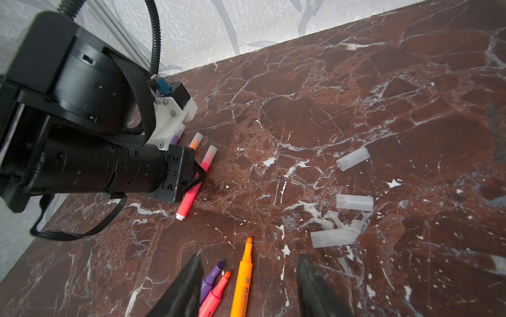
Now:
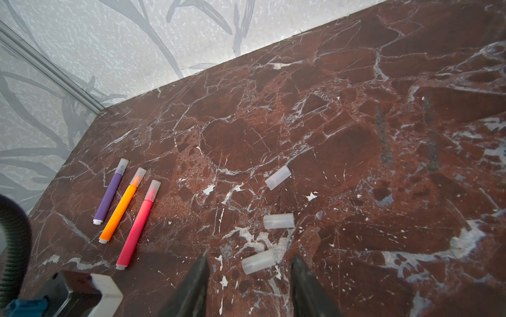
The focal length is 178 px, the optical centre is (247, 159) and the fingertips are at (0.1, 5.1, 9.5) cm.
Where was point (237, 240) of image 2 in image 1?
[301, 213]
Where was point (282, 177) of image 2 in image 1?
[357, 159]
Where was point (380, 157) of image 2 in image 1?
[492, 153]
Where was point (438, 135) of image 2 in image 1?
out of view
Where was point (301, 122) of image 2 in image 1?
[381, 106]
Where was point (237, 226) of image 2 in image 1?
[301, 200]
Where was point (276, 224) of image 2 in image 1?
[350, 204]
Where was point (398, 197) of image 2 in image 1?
out of view
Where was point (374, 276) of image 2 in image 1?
[478, 279]
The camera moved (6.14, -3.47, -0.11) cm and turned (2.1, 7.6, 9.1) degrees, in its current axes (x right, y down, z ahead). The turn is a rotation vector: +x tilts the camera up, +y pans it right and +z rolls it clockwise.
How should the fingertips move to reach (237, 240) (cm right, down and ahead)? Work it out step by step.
Match in image 1: (301, 213)
Lens distortion: small
With the camera's turn undone = (301, 213) rotated by (-2.1, -7.6, -9.1) degrees = (285, 211)
Shift in x = 285 - 237 = 48 px
Pixels from centre = 285 - 247 = 38 px
Depth = (focal length * move right - pixels from centre * move ahead) / shift = (178 * 6.14 - 38 * (-0.11)) / 48 = (1092.92 - (-4.18)) / 48 = 1097.1 / 48 = 22.9 cm
Right of the camera: about -1.2 cm
Down from the camera: about 9.6 cm
From the fingertips = (right, down, depth) - fingertips = (-1.2, 9.6, 22.9) - (0.1, 5.1, 9.5) = (-1.3, 4.5, 13.4) cm
Would closing now pinch that exact spot? no
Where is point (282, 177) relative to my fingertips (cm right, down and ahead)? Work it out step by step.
Match in image 1: (357, 159)
Lens distortion: small
With the camera's turn undone = (357, 159) rotated by (-2.1, -7.6, -9.1) degrees = (326, 151)
Shift in x = 326 - 282 = 44 px
Pixels from centre = 326 - 247 = 79 px
Depth = (focal length * move right - pixels from centre * move ahead) / shift = (178 * 6.14 - 79 * (-0.11)) / 44 = (1092.92 - (-8.69)) / 44 = 1101.61 / 44 = 25.0 cm
Right of the camera: about 4.9 cm
Down from the camera: about 2.3 cm
From the fingertips = (right, down, depth) - fingertips = (4.9, 2.3, 25.0) - (0.1, 5.1, 9.5) = (4.8, -2.8, 15.5) cm
Would closing now pinch that exact spot? no
